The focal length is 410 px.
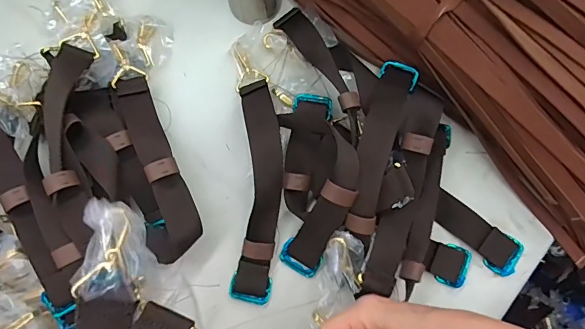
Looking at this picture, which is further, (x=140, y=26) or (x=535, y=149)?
(x=140, y=26)

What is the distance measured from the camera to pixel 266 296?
452mm

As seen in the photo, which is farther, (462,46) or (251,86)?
(251,86)

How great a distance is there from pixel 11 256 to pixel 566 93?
0.577 m

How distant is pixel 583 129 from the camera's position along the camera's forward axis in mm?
416

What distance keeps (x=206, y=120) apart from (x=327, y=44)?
0.571ft

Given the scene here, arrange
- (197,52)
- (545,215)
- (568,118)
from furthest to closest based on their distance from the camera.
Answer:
(197,52), (545,215), (568,118)

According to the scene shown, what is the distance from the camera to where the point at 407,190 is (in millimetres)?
438

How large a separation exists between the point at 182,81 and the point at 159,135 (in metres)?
0.098

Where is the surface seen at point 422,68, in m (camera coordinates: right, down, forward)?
(0.150, -0.111, 0.474)

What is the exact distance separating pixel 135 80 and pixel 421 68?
335 mm

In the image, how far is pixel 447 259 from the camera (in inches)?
17.94

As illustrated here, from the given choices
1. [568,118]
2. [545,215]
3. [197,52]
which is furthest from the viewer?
[197,52]

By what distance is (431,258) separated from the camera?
0.460 m

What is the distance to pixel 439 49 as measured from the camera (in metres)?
0.440

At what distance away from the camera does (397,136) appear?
1.435 feet

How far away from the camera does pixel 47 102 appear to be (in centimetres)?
44.8

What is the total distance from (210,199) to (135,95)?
14.8cm

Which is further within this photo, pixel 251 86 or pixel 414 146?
pixel 251 86

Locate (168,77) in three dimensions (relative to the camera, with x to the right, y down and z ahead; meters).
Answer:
(-0.154, -0.107, 0.510)

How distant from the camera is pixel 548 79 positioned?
41.7 cm

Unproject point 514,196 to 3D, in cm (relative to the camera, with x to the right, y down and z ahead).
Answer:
(25.9, 3.7, 48.2)

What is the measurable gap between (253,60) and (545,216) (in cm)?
38.9
